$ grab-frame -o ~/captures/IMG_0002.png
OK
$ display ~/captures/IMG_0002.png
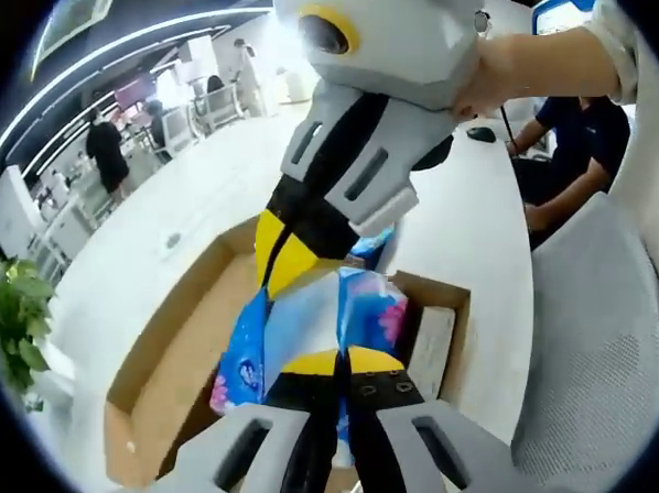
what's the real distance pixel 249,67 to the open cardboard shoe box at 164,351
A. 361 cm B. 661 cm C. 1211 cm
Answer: A
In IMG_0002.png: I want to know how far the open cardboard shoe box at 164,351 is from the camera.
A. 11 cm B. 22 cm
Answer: B
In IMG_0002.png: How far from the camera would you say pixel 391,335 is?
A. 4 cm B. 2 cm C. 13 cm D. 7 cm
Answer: C
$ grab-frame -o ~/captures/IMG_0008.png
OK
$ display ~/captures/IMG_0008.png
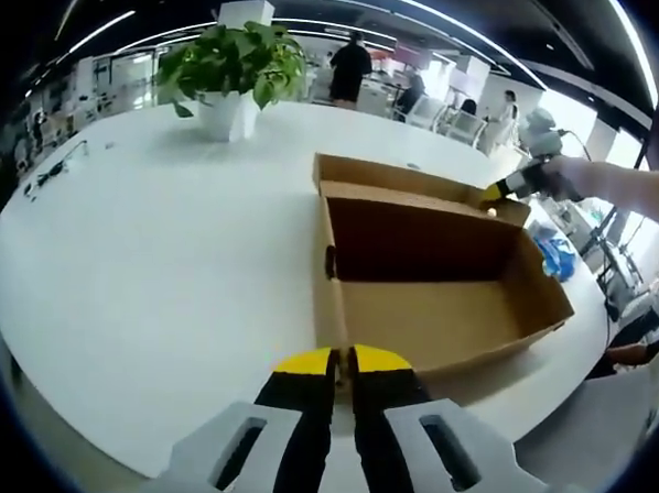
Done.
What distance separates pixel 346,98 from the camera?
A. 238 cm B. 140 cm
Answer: A
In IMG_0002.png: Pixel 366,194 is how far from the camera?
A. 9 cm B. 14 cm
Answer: A
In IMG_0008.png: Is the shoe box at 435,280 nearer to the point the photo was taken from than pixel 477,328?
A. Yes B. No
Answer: B
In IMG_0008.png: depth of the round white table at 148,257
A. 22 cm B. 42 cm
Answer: A
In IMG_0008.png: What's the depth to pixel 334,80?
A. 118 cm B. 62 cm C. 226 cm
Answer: C
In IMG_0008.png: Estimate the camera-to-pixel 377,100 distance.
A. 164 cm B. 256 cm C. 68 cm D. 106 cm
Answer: B
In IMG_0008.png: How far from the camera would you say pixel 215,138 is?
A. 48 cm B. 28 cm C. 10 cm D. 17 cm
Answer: A
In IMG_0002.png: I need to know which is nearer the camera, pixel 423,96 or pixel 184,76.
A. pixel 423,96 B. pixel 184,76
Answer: A
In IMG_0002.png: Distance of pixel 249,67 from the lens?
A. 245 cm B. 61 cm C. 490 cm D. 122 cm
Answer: A
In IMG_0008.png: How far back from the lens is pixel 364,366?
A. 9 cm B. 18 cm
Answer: A
